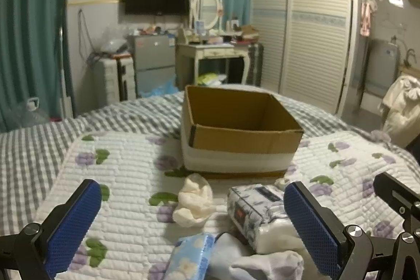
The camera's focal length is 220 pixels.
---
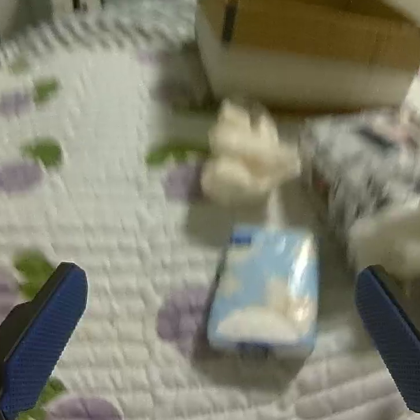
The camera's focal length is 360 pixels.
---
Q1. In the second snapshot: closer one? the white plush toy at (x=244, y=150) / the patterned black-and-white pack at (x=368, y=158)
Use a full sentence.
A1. The nearer to the camera, of the white plush toy at (x=244, y=150) and the patterned black-and-white pack at (x=368, y=158), is the patterned black-and-white pack.

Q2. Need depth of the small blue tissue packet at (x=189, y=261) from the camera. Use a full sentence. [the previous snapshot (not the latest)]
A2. The camera is separated from the small blue tissue packet at (x=189, y=261) by 8.6 inches.

